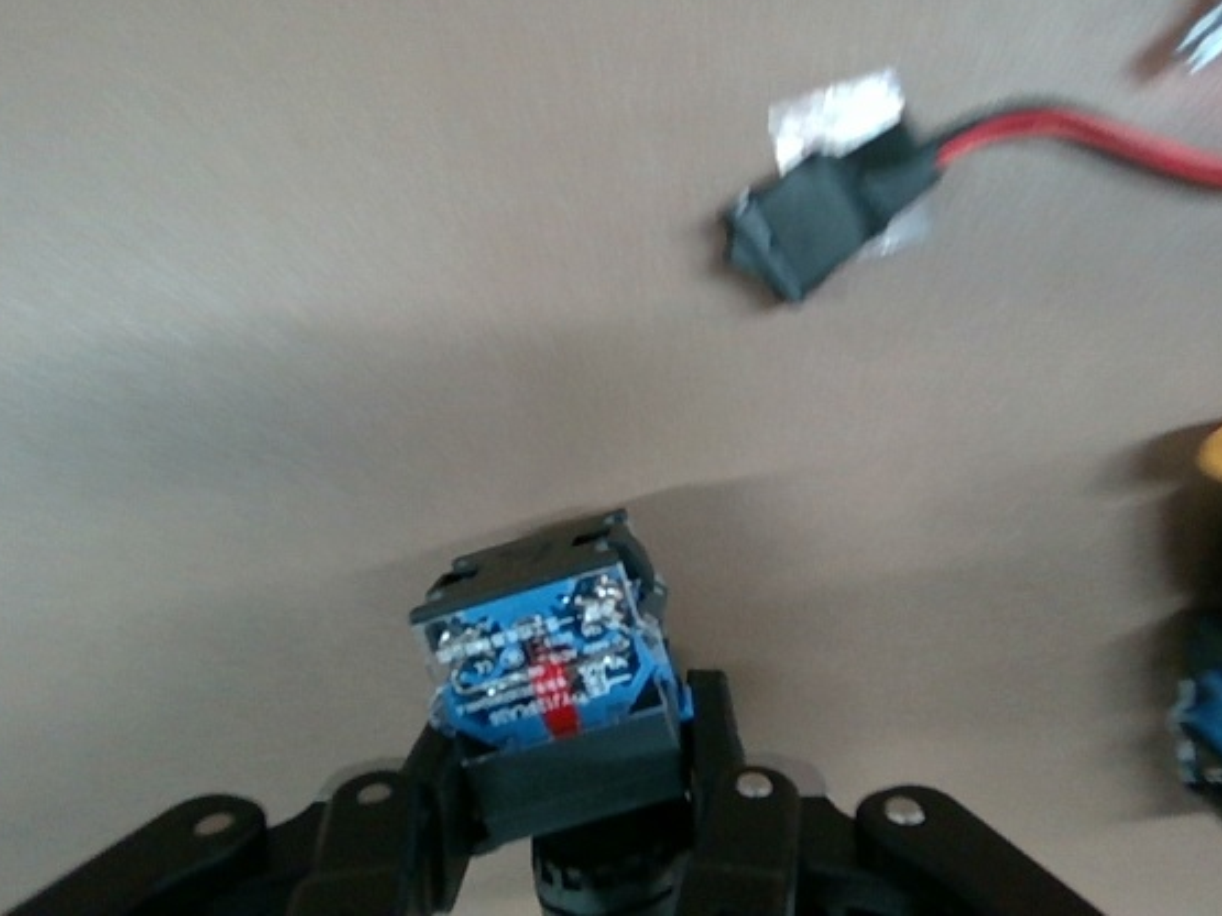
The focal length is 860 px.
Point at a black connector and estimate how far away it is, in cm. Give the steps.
Position in the image: (795, 227)
Opposite edges: (744, 271), (909, 132)
Apparent size = sqrt((909 - 744)**2 + (271 - 132)**2) = 216 px
Actual size ~ 3.8 cm
Depth = focal length * actual size / apparent size = 860 * 3.8 / 216 = 15.1 cm
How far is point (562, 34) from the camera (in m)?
0.154
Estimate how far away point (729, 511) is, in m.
0.167
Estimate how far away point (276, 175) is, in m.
0.159
